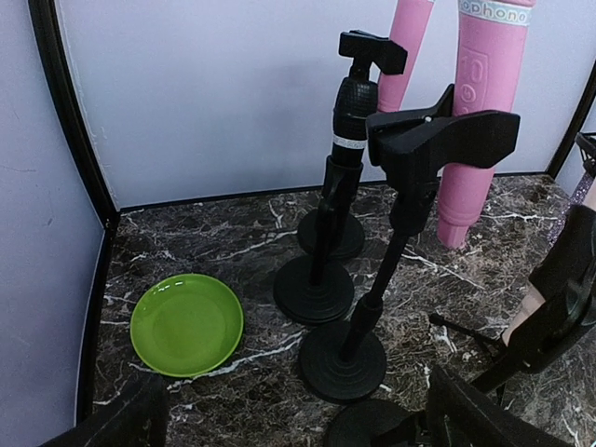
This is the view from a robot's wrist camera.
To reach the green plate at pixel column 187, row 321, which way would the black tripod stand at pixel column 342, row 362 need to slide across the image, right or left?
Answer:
left
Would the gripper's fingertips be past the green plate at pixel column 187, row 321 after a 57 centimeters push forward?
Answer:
Yes.
